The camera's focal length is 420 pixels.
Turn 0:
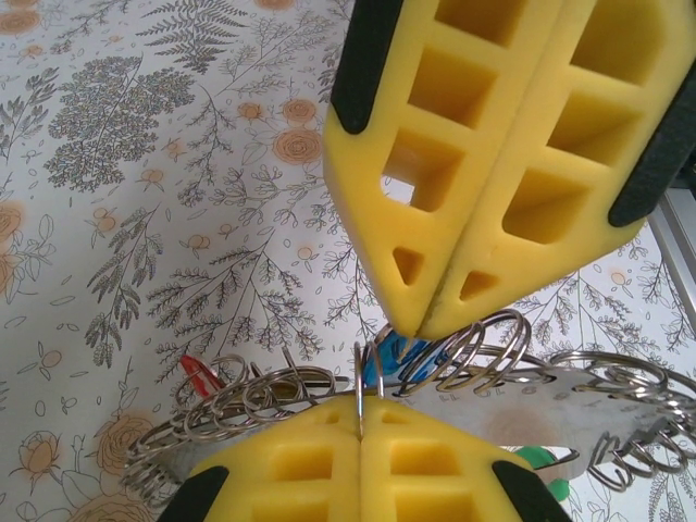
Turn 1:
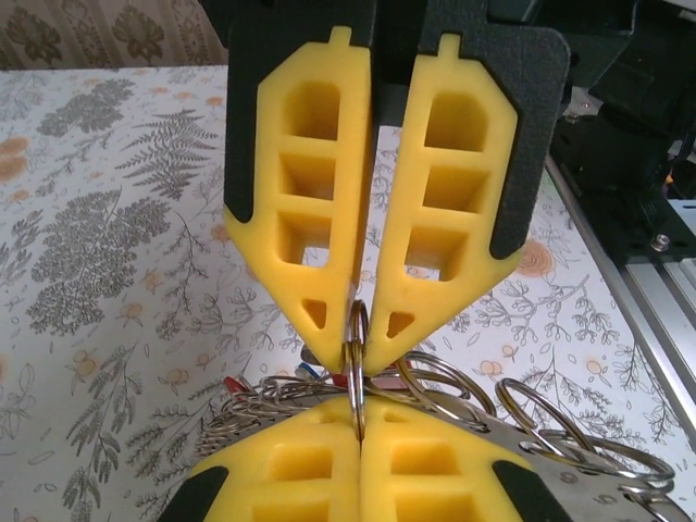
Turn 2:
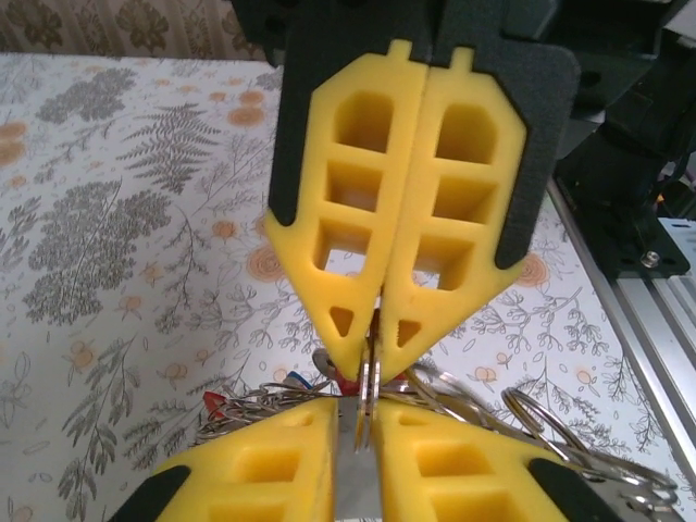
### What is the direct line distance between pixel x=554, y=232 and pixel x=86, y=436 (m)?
0.380

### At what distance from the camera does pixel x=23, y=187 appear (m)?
0.381

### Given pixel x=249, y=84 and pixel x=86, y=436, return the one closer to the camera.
pixel x=86, y=436

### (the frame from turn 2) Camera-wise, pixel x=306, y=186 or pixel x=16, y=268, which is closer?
pixel x=306, y=186

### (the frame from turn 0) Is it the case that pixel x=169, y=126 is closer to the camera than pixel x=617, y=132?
no

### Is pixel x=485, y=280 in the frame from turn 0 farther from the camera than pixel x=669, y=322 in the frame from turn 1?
no

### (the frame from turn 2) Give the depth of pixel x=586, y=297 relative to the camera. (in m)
0.327

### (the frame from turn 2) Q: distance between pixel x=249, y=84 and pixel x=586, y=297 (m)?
0.439

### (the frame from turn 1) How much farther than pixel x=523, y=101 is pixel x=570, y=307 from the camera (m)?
0.231

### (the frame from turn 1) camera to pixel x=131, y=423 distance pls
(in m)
0.253

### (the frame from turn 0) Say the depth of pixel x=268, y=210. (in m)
0.286

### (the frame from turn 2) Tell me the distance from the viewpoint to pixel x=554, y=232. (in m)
0.373

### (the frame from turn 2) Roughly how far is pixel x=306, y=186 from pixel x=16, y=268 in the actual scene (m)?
0.345

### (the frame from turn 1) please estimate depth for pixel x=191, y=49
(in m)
0.592

